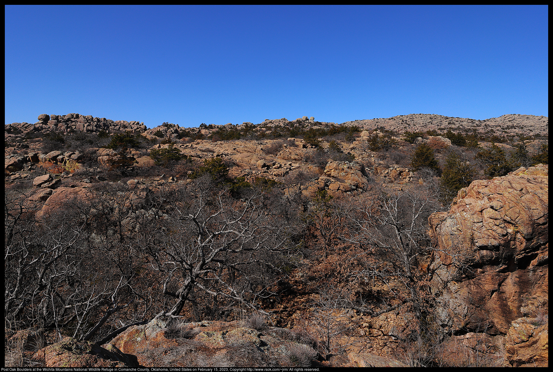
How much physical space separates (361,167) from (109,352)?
18.5m

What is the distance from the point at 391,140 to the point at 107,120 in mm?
64042

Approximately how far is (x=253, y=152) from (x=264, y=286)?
17339 mm

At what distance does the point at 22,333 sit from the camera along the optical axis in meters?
3.32

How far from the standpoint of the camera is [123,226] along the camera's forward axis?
1198 cm

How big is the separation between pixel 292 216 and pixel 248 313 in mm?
7070

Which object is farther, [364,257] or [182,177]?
[182,177]

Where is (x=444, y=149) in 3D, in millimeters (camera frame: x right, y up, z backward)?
(18540, 3981, -25172)

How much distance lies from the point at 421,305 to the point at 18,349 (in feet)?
28.7

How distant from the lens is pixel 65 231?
9648 mm

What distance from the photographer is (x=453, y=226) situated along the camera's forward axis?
246 inches

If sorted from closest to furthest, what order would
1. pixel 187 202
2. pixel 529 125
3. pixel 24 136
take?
pixel 187 202 < pixel 24 136 < pixel 529 125

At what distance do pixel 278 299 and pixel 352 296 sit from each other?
9.43 feet

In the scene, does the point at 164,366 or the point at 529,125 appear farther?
the point at 529,125

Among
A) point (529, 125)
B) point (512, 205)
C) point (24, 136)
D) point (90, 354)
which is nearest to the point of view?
point (90, 354)

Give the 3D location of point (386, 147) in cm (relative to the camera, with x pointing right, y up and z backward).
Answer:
(1263, 443, -2625)

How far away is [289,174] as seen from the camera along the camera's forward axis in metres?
18.6

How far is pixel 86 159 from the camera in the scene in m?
18.9

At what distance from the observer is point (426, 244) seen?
9.60 meters

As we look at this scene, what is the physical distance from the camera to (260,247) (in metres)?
6.42

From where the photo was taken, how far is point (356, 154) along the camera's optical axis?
2384 centimetres

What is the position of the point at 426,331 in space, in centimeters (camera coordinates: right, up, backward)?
(445, -432, -676)
